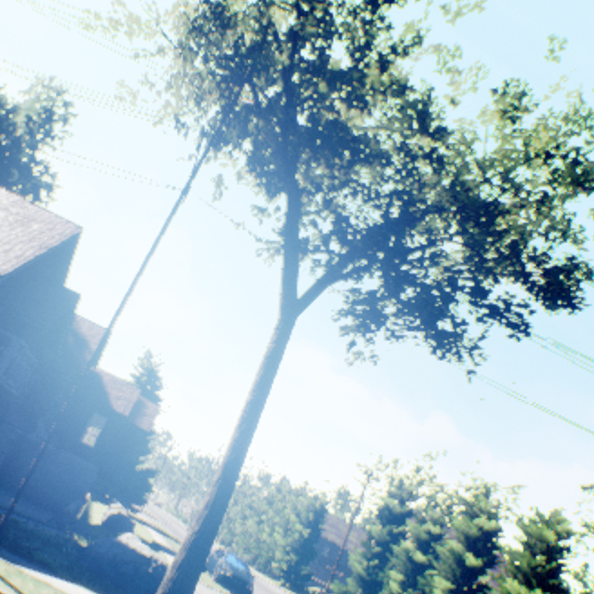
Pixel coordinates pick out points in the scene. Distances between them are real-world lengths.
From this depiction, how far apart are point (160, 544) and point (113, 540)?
65.3 feet

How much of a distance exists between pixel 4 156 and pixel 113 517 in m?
24.7

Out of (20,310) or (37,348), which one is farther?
(37,348)

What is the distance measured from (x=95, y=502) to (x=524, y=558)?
102 feet

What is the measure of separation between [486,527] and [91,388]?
25.3m

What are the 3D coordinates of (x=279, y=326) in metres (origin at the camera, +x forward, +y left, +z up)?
(15.94, 0.58, -0.85)

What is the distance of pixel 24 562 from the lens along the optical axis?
10869 millimetres

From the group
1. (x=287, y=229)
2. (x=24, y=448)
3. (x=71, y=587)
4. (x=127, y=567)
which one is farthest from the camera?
(x=24, y=448)

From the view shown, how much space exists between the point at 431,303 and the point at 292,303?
3.62 metres

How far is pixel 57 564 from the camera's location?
12.9 meters

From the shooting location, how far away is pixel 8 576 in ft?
30.1

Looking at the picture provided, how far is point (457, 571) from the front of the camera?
118 feet

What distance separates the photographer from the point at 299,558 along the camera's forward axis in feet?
197

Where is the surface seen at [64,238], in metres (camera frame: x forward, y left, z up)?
(20.32, 8.64, 2.16)

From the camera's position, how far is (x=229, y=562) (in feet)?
92.7

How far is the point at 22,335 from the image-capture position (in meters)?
18.3

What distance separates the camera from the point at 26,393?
27.7m

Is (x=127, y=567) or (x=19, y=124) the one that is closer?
(x=127, y=567)

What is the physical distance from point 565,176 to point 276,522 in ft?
203

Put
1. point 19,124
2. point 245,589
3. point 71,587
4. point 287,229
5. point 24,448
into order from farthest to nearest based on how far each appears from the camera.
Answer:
point 19,124 > point 24,448 > point 245,589 > point 287,229 > point 71,587

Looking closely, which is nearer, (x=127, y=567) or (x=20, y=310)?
(x=127, y=567)

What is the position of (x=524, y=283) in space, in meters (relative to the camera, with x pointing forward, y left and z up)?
(17.07, -5.89, 0.30)

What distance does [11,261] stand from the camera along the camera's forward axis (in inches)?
654
